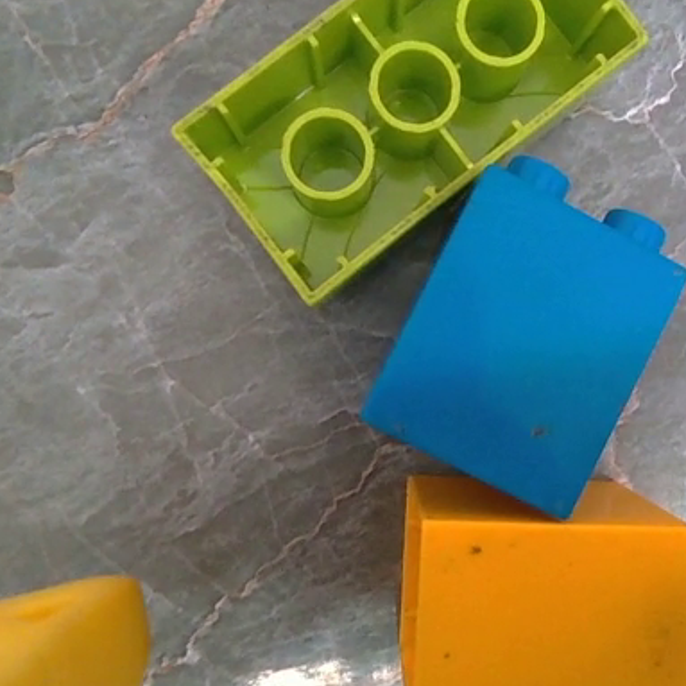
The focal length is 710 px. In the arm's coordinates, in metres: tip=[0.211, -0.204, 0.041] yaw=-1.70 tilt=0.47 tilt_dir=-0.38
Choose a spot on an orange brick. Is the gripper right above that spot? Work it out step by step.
Orange brick: pixel (547, 636)
Spot straight below the gripper: (429, 611)
Error right in the image ≈ 0.016 m
Error up in the image ≈ -0.004 m
Image right, in the arm's axes = (cos(yaw), sin(yaw)) = (cos(-1.70), sin(-1.70)) = (-0.129, -0.992)
Image up, in the arm's axes = (-sin(yaw), cos(yaw)) = (0.992, -0.129)
Move = error right × image right + error up × image up = 0.016 × (-0.129, -0.992) + (-0.004) × (0.992, -0.129) = (-0.006, -0.015) m
Goal = tip + move = (0.211, -0.204) + (-0.006, -0.015) = (0.205, -0.219) m
Length of the move = √((-0.006)² + (-0.015)²) = 0.016 m
Lined up (within 0.02 m)? 0.016 < 0.02, so yes
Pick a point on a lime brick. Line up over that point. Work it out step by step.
Lime brick: pixel (412, 99)
Spot straight below the gripper: (429, 611)
Error right in the image ≈ 0.001 m
Error up in the image ≈ 0.077 m
Image right, in the arm's axes = (cos(yaw), sin(yaw)) = (cos(-1.70), sin(-1.70)) = (-0.129, -0.992)
Image up, in the arm's axes = (-sin(yaw), cos(yaw)) = (0.992, -0.129)
Move = error right × image right + error up × image up = 0.001 × (-0.129, -0.992) + 0.077 × (0.992, -0.129) = (0.076, -0.011) m
Goal = tip + move = (0.211, -0.204) + (0.076, -0.011) = (0.287, -0.215) m
Length of the move = √(0.076² + (-0.011)²) = 0.077 m
Lined up already (within 0.02 m)? 0.077 ≥ 0.02, so no
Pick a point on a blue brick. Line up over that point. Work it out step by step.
Blue brick: pixel (529, 359)
Spot straight below the gripper: (429, 611)
Error right in the image ≈ 0.014 m
Error up in the image ≈ 0.034 m
Image right, in the arm's axes = (cos(yaw), sin(yaw)) = (cos(-1.70), sin(-1.70)) = (-0.129, -0.992)
Image up, in the arm's axes = (-sin(yaw), cos(yaw)) = (0.992, -0.129)
Move = error right × image right + error up × image up = 0.014 × (-0.129, -0.992) + 0.034 × (0.992, -0.129) = (0.032, -0.018) m
Goal = tip + move = (0.211, -0.204) + (0.032, -0.018) = (0.243, -0.222) m
Length of the move = √(0.032² + (-0.018)²) = 0.037 m
Lined up already (within 0.02 m)? 0.037 ≥ 0.02, so no
